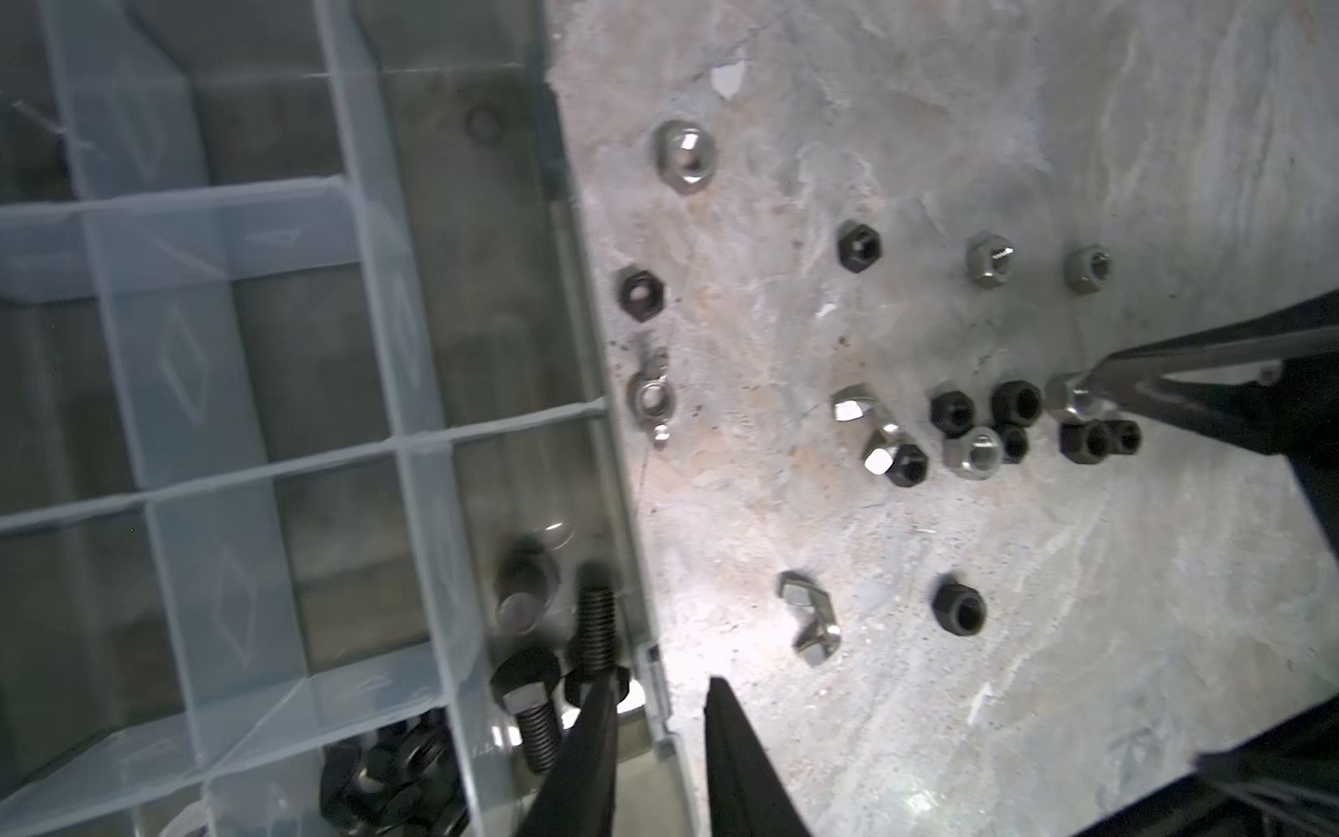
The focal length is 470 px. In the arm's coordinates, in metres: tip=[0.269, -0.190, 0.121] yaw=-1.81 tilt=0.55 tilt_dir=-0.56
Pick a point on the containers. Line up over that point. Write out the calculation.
Containers: pixel (289, 333)
Going straight down, the gripper lands at: (607, 569)
Gap right in the image ≈ -0.123 m
Gap up in the image ≈ 0.090 m
Image right, in the arm's axes = (cos(yaw), sin(yaw)) = (cos(-1.81), sin(-1.81)) = (-0.237, -0.972)
Image up, in the arm's axes = (-sin(yaw), cos(yaw)) = (0.972, -0.237)
Move = gap right × image right + gap up × image up = -0.123 × (-0.237, -0.972) + 0.090 × (0.972, -0.237) = (0.117, 0.098) m
Target = tip + move = (0.269, -0.190) + (0.117, 0.098) = (0.386, -0.092) m
Distance to move = √(0.117² + 0.098²) = 0.153 m
Lined up before the move (within 0.02 m)? 0.153 ≥ 0.02, so no
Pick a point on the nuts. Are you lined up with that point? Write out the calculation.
Nuts: pixel (957, 428)
Going straight down, the gripper lands at: (607, 569)
Gap right in the image ≈ 0.172 m
Gap up in the image ≈ 0.057 m
Image right, in the arm's axes = (cos(yaw), sin(yaw)) = (cos(-1.81), sin(-1.81)) = (-0.237, -0.972)
Image up, in the arm's axes = (-sin(yaw), cos(yaw)) = (0.972, -0.237)
Move = gap right × image right + gap up × image up = 0.172 × (-0.237, -0.972) + 0.057 × (0.972, -0.237) = (0.015, -0.181) m
Target = tip + move = (0.269, -0.190) + (0.015, -0.181) = (0.284, -0.371) m
Distance to move = √(0.015² + (-0.181)²) = 0.182 m
Lined up (within 0.02 m)? 0.182 ≥ 0.02, so no
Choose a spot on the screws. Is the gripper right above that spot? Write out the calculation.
Screws: pixel (533, 715)
Going straight down, the gripper lands at: (607, 569)
Gap right in the image ≈ -0.030 m
Gap up in the image ≈ -0.046 m
Image right, in the arm's axes = (cos(yaw), sin(yaw)) = (cos(-1.81), sin(-1.81)) = (-0.237, -0.972)
Image up, in the arm's axes = (-sin(yaw), cos(yaw)) = (0.972, -0.237)
Move = gap right × image right + gap up × image up = -0.030 × (-0.237, -0.972) + (-0.046) × (0.972, -0.237) = (-0.038, 0.040) m
Target = tip + move = (0.269, -0.190) + (-0.038, 0.040) = (0.231, -0.150) m
Distance to move = √((-0.038)² + 0.040²) = 0.055 m
Lined up (within 0.02 m)? 0.055 ≥ 0.02, so no
